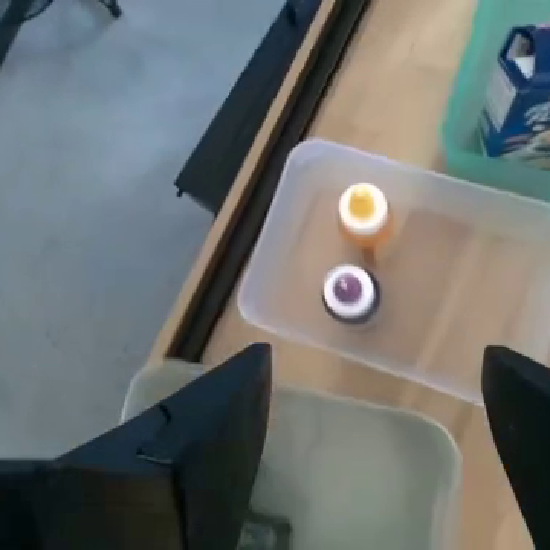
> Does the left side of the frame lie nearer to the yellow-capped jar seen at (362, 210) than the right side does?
No
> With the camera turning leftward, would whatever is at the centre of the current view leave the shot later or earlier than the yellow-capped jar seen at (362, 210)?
Later
